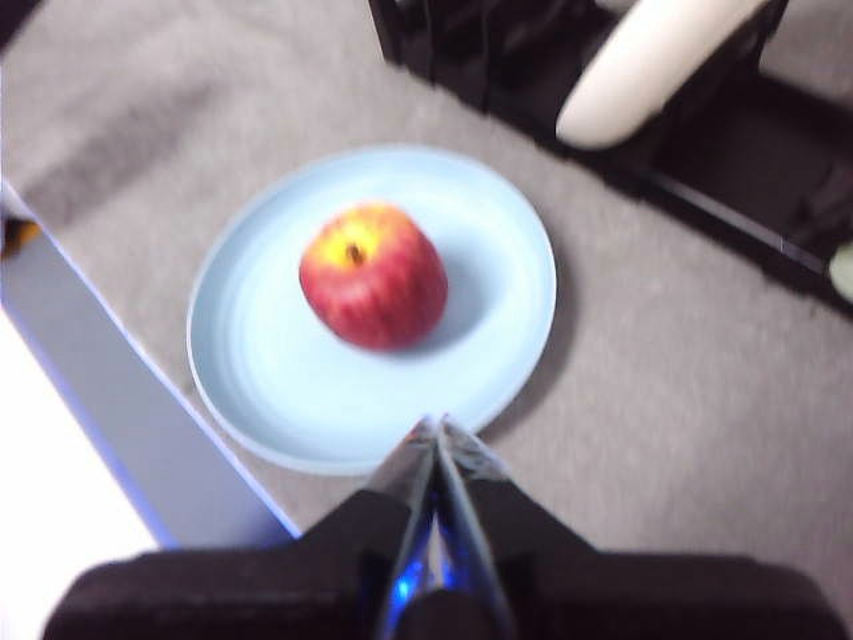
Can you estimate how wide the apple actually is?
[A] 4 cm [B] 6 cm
B
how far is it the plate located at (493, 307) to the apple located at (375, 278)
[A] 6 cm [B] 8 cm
B
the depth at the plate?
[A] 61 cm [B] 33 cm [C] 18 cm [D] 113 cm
B
